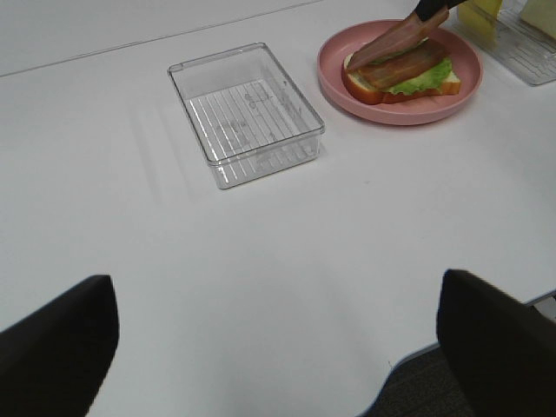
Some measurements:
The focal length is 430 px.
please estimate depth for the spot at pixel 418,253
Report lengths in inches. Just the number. 16.0
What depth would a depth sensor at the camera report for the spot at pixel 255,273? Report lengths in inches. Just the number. 15.8
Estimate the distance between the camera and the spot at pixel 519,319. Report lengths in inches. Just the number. 3.5
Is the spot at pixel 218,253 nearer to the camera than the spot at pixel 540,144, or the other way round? spot at pixel 218,253
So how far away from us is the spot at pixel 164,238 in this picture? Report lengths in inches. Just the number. 17.0
